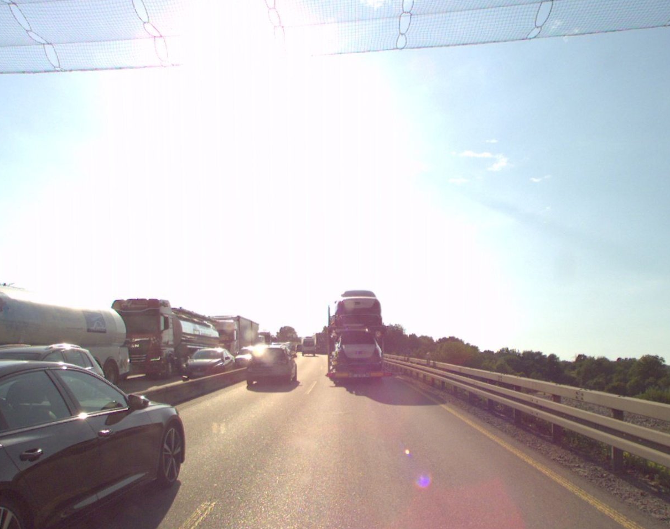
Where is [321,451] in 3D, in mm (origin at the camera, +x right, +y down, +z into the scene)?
(-190, 2677, 7477)

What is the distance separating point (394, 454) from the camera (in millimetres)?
7144

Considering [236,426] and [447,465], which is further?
[236,426]

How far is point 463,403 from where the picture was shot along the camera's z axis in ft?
44.1

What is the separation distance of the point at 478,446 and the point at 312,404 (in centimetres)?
683

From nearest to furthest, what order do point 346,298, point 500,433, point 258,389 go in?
point 500,433 < point 258,389 < point 346,298

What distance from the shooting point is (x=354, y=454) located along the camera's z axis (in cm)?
713

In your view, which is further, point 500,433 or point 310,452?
point 500,433

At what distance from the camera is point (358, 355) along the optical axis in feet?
65.8

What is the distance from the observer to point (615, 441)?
5.56 metres

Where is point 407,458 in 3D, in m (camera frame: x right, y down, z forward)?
(0.96, 2.53, 6.80)

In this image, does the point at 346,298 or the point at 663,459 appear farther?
the point at 346,298

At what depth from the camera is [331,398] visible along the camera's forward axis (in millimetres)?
14837

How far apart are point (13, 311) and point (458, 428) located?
11.6 m

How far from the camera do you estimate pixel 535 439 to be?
823 centimetres

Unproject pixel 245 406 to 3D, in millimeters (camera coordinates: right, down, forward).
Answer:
(-2301, 3616, 13553)

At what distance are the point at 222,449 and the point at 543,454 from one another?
4.58 m

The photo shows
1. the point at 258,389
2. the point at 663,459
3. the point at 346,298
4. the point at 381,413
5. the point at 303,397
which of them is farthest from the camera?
the point at 346,298

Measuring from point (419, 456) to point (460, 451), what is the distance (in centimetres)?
68

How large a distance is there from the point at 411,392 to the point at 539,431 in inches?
307

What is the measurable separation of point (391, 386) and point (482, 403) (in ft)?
21.0

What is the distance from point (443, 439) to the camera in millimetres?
8322

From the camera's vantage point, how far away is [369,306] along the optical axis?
20356mm
